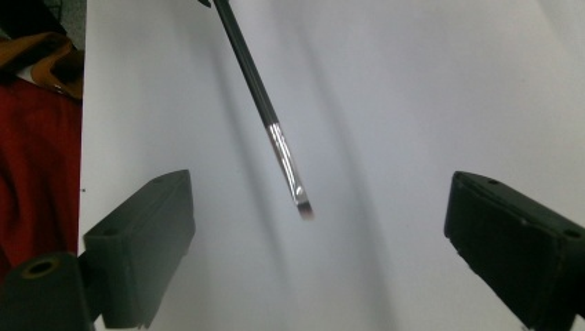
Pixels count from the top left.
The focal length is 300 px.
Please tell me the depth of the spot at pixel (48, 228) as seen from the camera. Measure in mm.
210 mm.

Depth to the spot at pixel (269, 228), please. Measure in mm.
I'd estimate 164 mm.

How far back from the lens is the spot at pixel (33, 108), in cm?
That's 24.5 cm.

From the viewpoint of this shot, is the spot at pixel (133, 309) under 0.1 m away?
Yes.

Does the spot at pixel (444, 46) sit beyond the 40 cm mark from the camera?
No.

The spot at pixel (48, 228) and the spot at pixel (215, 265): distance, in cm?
Just about 14.1 cm.

